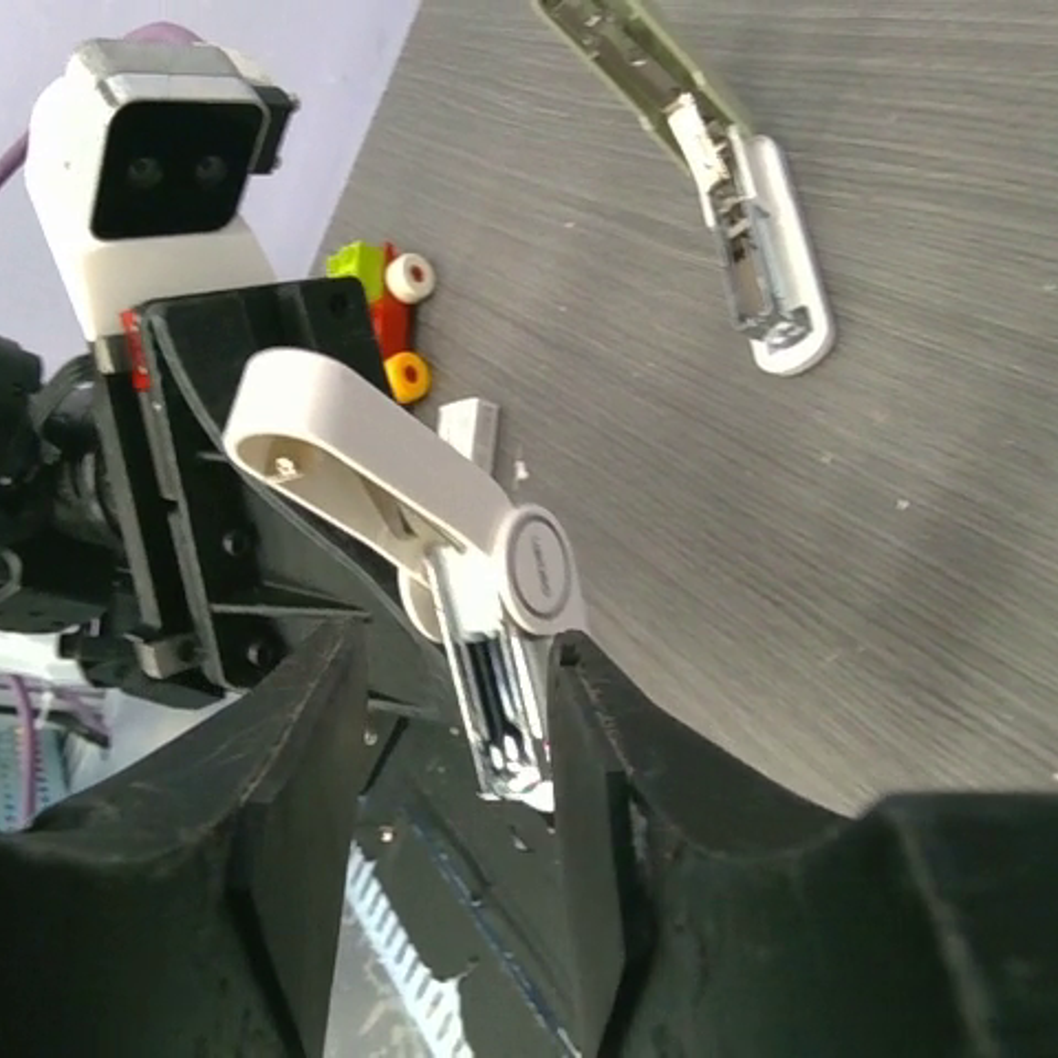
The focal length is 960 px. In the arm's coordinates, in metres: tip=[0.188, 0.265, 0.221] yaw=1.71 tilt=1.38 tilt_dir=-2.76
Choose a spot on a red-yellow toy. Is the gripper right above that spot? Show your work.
Red-yellow toy: at (393, 274)
Where the gripper would land: (1020, 763)
Error right in the image ≈ -0.268 m
Error up in the image ≈ 0.304 m
Image right, in the arm's axes = (cos(yaw), sin(yaw)) = (cos(1.71), sin(1.71)) = (-0.139, 0.990)
Image up, in the arm's axes = (-sin(yaw), cos(yaw)) = (-0.990, -0.139)
Move = error right × image right + error up × image up = -0.268 × (-0.139, 0.990) + 0.304 × (-0.990, -0.139) = (-0.264, -0.308) m
Target = tip + move = (0.188, 0.265) + (-0.264, -0.308) = (-0.076, -0.043) m
Length of the move = √((-0.264)² + (-0.308)²) = 0.406 m
Lined up (within 0.02 m)? 0.406 ≥ 0.02, so no
